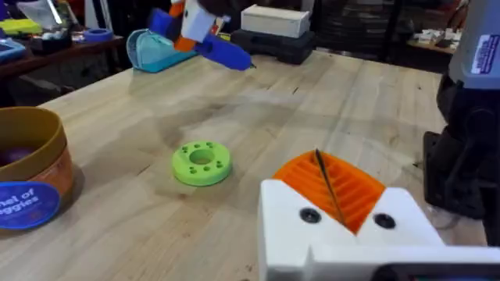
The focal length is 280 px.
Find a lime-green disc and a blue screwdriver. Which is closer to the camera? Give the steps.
Lime-green disc: pixel (201, 163), depth ≈ 43.3 cm
Blue screwdriver: pixel (223, 50), depth ≈ 48.5 cm
Comparison: 43.3 < 48.5
Closer: lime-green disc
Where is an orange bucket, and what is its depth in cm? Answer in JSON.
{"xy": [27, 176], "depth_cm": 29.7}
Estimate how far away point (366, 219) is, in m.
0.11
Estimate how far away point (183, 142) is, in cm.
48.8
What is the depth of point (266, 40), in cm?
84.9
